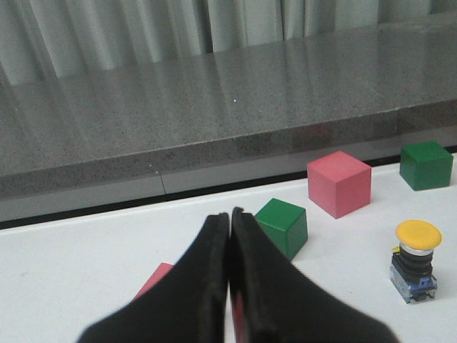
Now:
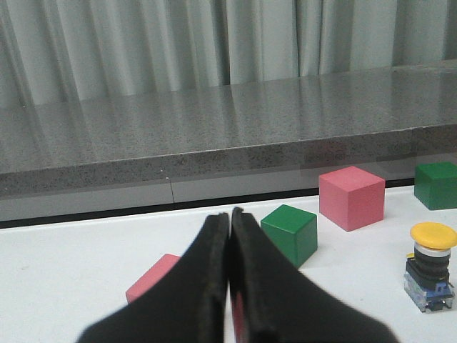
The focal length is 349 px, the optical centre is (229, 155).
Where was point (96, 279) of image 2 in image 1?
[96, 283]
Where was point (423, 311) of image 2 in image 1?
[408, 301]
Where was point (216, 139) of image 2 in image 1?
[203, 128]
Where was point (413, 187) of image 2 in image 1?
[398, 165]
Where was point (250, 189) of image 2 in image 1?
[240, 176]
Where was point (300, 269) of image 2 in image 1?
[292, 262]
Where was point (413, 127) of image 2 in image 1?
[398, 107]
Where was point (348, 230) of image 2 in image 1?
[336, 217]
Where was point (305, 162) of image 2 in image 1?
[293, 147]
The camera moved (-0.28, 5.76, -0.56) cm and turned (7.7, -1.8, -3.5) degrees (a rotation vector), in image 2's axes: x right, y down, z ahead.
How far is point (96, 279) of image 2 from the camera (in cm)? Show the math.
Match in image 1: (96, 283)
Lens distortion: small
With the camera's turn undone = (96, 283) rotated by (-7.7, 1.8, 3.5) degrees = (92, 329)
Shift in y = 329 − 279 = 50 px
Pixels from centre = 329 − 155 = 174 px
Depth = (focal length × move down − pixels from centre × move ahead) / shift = (349 × 5.76 − 174 × (-0.56)) / 50 = (2010.24 − (-97.44)) / 50 = 2107.68 / 50 = 42.2 cm
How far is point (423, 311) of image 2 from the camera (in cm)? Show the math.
Match in image 1: (408, 301)
Lens distortion: small
With the camera's turn undone = (408, 301) rotated by (-7.7, 1.8, 3.5) degrees = (424, 375)
Shift in y = 375 − 311 = 64 px
Pixels from centre = 375 − 155 = 220 px
Depth = (focal length × move down − pixels from centre × move ahead) / shift = (349 × 5.76 − 220 × (-0.56)) / 64 = (2010.24 − (-123.2)) / 64 = 2133.44 / 64 = 33.3 cm
